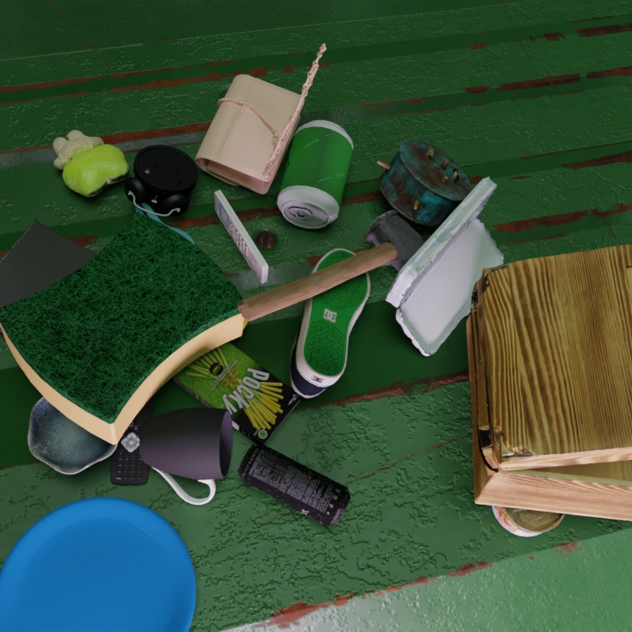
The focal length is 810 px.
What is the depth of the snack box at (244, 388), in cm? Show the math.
Opposite edges: (196, 359), (282, 423)
True size ≈ 13.8 cm
Apparent size = √((282 − 196)² + (423 − 359)²) = 107 px
Distance = focal length × true size ÷ apparent size = 810 × 13.8 ÷ 107 = 104.5 cm
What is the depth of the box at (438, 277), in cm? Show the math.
Opposite edges: (496, 186), (395, 308)
True size ≈ 21.3 cm
Apparent size = √((496 − 395)² + (308 − 186)²) = 158 px
Distance = focal length × true size ÷ apparent size = 810 × 21.3 ÷ 158 = 109.2 cm
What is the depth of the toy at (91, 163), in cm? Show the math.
Opposite edges: (70, 131), (103, 189)
True size ≈ 9.5 cm
Apparent size = √((103 − 70)² + (189 − 131)²) = 67 px
Distance = focal length × true size ÷ apparent size = 810 × 9.5 ÷ 67 = 114.9 cm
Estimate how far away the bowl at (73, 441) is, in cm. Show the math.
Opposite edges: (32, 408), (109, 457)
True size ≈ 11.1 cm
Apparent size = √((109 − 32)² + (457 − 408)²) = 91 px
Distance = focal length × true size ÷ apparent size = 810 × 11.1 ÷ 91 = 98.8 cm
